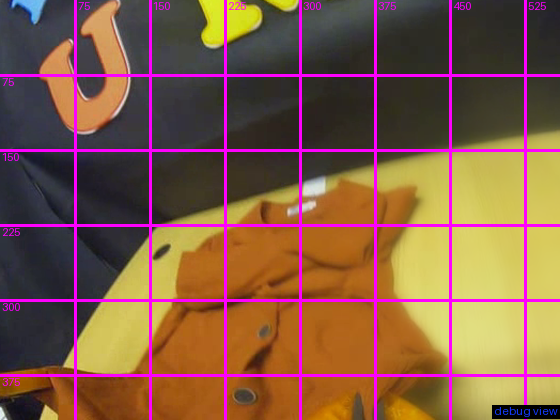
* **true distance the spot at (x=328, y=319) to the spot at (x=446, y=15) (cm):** 49.4
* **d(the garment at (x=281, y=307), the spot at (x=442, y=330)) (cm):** 20.1
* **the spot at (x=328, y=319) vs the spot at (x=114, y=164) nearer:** spot at (x=328, y=319)
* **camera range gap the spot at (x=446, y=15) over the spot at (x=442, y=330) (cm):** 9.6
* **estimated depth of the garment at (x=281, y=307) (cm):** 41.1
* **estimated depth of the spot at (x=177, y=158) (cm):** 71.0
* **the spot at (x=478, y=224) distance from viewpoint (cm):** 38.2
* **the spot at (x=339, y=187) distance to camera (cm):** 58.4
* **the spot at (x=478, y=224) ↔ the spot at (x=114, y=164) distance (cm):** 76.4
